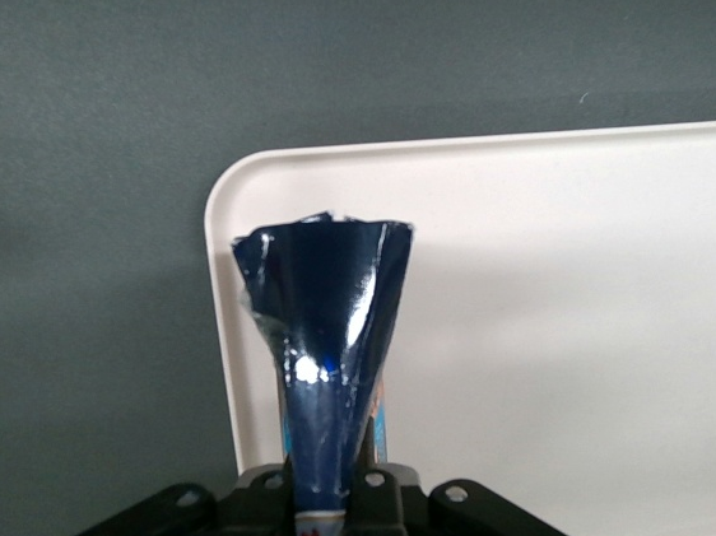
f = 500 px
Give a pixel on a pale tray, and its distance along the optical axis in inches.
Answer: column 568, row 348, 10.2in
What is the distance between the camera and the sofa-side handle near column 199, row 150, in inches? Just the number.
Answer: no sofa-side handle visible
